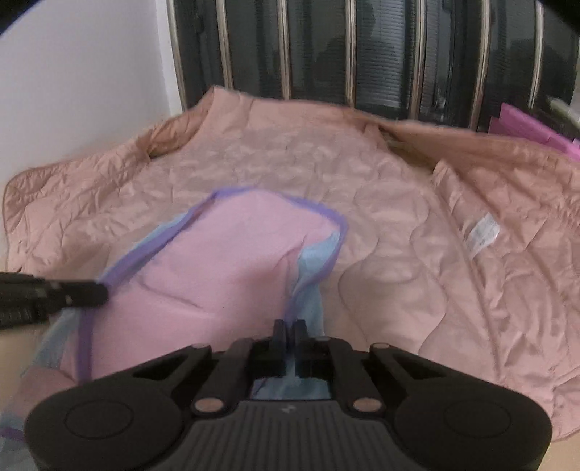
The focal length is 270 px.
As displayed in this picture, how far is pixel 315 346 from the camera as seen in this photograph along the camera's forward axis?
0.322ft

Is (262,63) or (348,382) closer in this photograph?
(348,382)

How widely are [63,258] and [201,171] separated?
22.3 cm

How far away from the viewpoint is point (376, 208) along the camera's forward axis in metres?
0.273

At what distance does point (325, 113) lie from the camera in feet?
1.515

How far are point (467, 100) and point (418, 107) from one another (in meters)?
0.119

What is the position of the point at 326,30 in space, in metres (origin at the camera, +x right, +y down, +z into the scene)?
(0.070, -0.454, 0.383)

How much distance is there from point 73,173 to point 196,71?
1.259ft

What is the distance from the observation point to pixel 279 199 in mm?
290

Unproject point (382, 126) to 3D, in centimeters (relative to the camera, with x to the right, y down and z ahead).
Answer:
(15.6, -23.1, 40.2)

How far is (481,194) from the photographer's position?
29.5cm

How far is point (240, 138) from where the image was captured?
0.441m

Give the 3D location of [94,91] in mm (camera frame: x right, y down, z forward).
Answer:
(-447, -387, 397)

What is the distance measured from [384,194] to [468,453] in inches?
11.51

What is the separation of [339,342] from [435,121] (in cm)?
61.8

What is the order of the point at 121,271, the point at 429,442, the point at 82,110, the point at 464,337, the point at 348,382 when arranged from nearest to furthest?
the point at 429,442
the point at 348,382
the point at 464,337
the point at 121,271
the point at 82,110

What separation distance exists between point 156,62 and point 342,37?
517 millimetres

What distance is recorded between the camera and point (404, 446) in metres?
0.041

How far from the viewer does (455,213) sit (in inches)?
9.91

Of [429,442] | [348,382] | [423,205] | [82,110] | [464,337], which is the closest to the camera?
[429,442]

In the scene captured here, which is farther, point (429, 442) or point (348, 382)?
point (348, 382)

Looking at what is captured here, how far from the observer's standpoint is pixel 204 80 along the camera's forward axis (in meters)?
0.549
